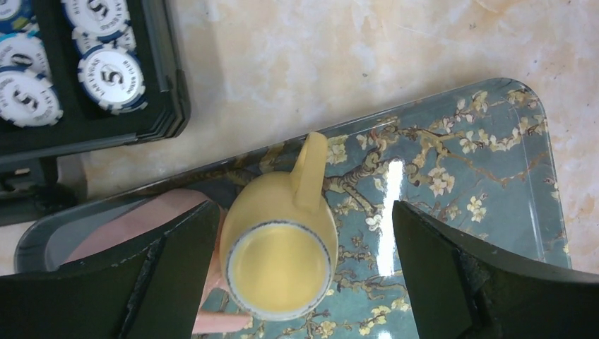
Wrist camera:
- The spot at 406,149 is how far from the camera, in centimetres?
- It's about 26.2 cm away.
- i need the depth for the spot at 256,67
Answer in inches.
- About 9.7 in.
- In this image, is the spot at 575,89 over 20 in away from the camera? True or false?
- false
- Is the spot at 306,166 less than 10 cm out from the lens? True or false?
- false
